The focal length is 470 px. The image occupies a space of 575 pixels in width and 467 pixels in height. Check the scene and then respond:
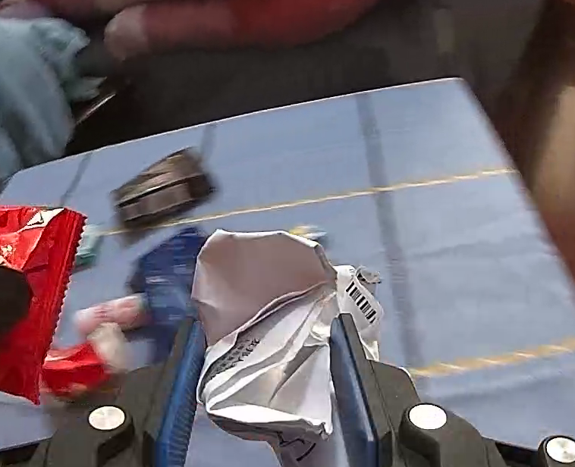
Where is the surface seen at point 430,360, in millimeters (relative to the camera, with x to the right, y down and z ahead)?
(80, 72, 246)

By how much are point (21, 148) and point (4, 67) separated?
0.480 feet

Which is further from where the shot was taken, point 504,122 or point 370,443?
point 504,122

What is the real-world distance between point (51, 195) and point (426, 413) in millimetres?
509

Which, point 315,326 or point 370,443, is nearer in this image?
point 370,443

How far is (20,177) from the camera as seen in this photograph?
0.544 meters

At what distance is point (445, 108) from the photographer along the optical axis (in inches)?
16.17

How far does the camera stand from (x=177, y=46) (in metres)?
0.697

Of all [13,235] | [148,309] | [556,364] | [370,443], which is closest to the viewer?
[370,443]

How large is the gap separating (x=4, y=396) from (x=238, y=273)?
0.933ft

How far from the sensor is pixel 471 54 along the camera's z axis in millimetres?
742

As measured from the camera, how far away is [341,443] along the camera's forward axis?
0.350 feet

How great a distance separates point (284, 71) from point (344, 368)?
1.853 feet

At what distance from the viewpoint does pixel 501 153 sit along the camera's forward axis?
352 millimetres

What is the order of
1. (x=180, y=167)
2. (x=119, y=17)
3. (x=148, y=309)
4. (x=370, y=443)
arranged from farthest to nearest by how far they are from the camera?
(x=119, y=17) > (x=180, y=167) > (x=148, y=309) > (x=370, y=443)

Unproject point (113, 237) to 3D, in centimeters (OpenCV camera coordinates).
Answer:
(-15.5, 0.5, 39.6)

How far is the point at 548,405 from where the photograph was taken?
205 mm

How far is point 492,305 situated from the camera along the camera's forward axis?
25.8 cm

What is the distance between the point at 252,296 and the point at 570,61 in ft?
5.411

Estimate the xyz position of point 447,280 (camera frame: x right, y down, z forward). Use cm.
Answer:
(10.1, 3.0, 28.0)

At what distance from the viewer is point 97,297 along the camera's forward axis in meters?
0.347

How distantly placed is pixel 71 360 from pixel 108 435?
0.215 meters

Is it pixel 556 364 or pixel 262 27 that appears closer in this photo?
pixel 556 364
